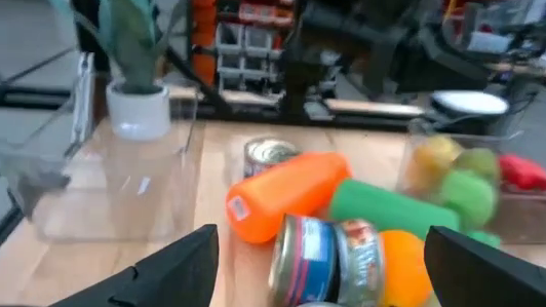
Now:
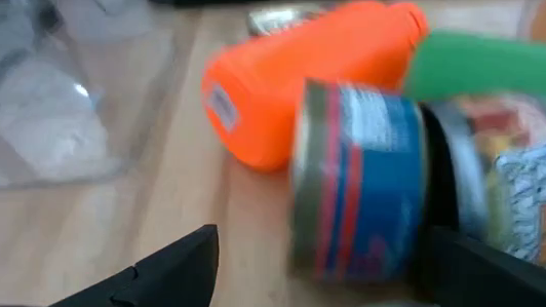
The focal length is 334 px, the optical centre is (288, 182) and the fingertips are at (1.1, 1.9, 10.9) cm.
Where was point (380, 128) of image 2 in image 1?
[315, 236]
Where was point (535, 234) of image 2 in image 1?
[365, 274]
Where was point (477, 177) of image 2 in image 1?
[346, 254]
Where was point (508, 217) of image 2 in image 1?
[356, 268]
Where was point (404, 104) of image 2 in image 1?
[325, 225]
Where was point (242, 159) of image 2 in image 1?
[246, 238]
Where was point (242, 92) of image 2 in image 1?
[252, 205]
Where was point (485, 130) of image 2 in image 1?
[351, 236]
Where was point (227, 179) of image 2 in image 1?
[233, 246]
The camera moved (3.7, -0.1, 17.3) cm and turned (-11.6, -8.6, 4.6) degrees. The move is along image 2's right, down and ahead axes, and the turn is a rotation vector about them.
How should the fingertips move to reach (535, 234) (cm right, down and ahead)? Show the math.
Same point in image 1: (365, 274)
Lens distortion: small
Corrected for the turn = (365, 274) rotated by (11.6, 8.6, -4.6) degrees = (421, 198)
Disparity in x = 421 - 535 = -114 px
Pixels from centre = 421 - 288 = 133 px
Depth = (focal length · move right - pixels from centre · move ahead) / disparity = (334 · 3.7 - 133 · 17.3) / (-114) = (1235.8 - 2300.9) / (-114) = -1065.1 / (-114) = 9.3 cm
Right of the camera = (x - centre x) · depth / focal length = (535 - 288) · 9.3 / 334 = 6.9 cm
Down from the camera = (y - centre y) · depth / focal length = (234 - 182) · 9.3 / 334 = 1.4 cm
From the fingertips = (right, down, depth) - fingertips = (6.9, 1.4, 9.3) - (1.1, 1.9, 10.9) = (5.8, -0.5, -1.6) cm
If I closed now, would that point be between the fingertips? no
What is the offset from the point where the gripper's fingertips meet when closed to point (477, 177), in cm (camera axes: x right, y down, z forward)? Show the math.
Same point in image 1: (346, 254)
Lens distortion: small
Corrected for the turn = (346, 254) rotated by (11.6, 8.6, -4.6) degrees = (401, 180)
Disparity in x = 401 - 477 = -76 px
Pixels from centre = 401 - 288 = 113 px
Depth = (focal length · move right - pixels from centre · move ahead) / disparity = (334 · 3.7 - 113 · 17.3) / (-76) = (1235.8 - 1954.9) / (-76) = -719.1 / (-76) = 9.5 cm
Right of the camera = (x - centre x) · depth / focal length = (477 - 288) · 9.5 / 334 = 5.4 cm
Down from the camera = (y - centre y) · depth / focal length = (177 - 182) · 9.5 / 334 = -0.1 cm
From the fingertips = (right, down, depth) - fingertips = (5.4, -0.1, 9.5) - (1.1, 1.9, 10.9) = (4.3, -2.0, -1.4) cm
If I closed now, would that point be between the fingertips? no
